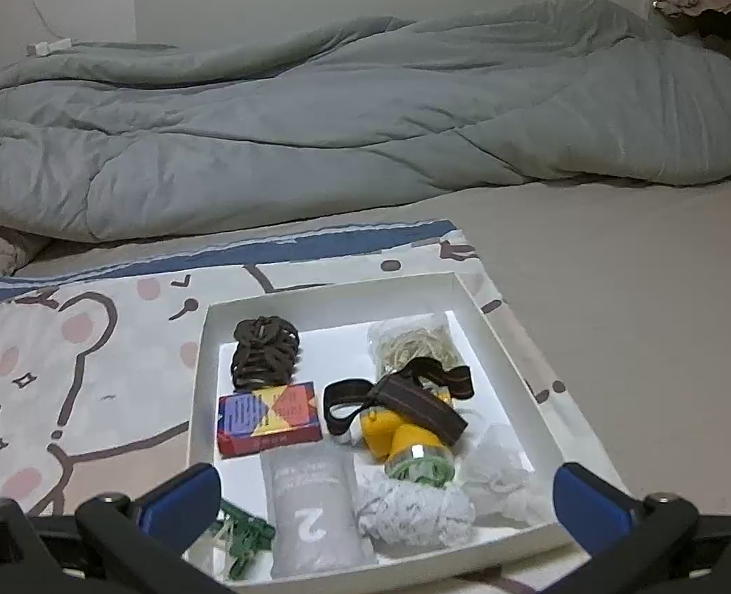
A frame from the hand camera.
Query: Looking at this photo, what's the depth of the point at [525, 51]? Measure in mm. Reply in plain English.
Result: Approximately 1004mm.
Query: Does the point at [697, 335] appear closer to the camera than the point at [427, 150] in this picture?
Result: yes
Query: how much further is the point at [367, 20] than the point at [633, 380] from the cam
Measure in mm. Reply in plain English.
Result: The point at [367, 20] is 569mm farther back.
